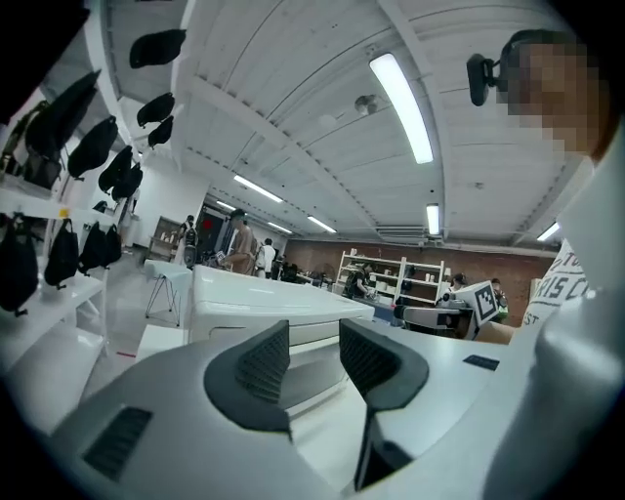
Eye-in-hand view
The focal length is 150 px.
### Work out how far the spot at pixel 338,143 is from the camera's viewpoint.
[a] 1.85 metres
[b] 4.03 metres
a

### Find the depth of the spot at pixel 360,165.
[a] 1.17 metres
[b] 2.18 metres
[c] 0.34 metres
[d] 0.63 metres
b

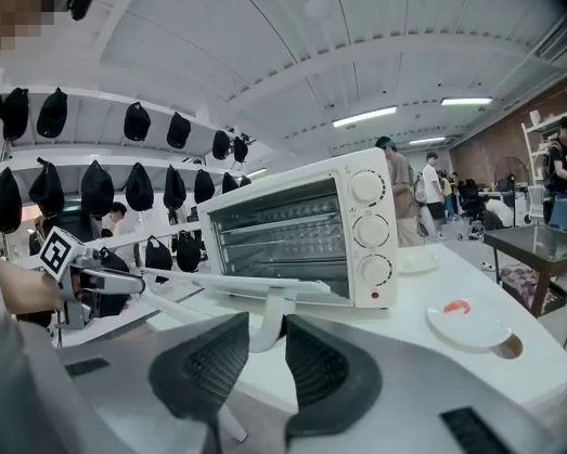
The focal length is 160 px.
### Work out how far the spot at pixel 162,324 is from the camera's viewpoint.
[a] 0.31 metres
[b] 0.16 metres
a

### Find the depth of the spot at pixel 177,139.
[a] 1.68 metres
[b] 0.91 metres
b

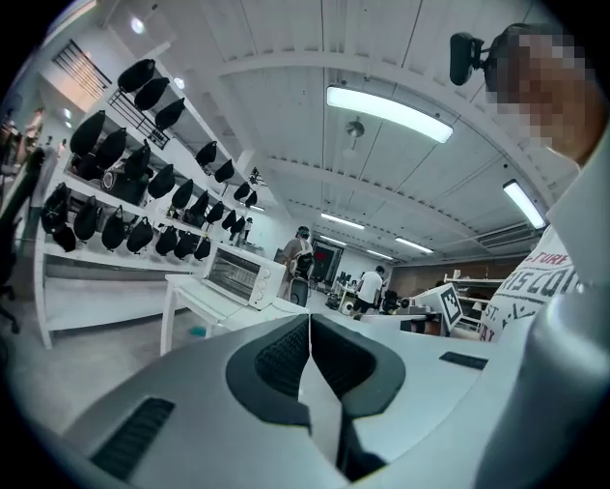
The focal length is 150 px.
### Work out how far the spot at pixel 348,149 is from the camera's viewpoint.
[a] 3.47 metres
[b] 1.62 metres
b

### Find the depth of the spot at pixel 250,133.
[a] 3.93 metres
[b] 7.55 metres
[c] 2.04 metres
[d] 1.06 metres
c

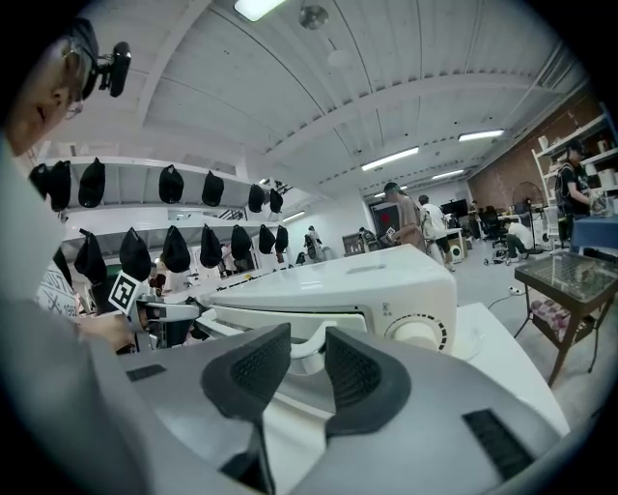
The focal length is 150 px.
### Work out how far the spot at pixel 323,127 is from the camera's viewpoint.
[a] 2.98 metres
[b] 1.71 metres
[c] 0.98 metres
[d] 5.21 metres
b

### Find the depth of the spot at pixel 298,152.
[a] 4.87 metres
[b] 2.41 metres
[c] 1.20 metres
b

